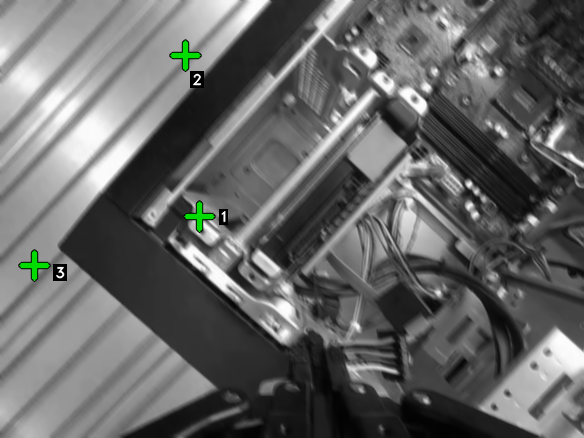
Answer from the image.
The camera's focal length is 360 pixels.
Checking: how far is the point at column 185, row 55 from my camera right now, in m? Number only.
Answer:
0.348
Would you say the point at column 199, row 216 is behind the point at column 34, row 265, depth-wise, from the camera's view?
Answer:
Nope.
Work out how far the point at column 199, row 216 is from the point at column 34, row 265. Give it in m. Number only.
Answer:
0.271
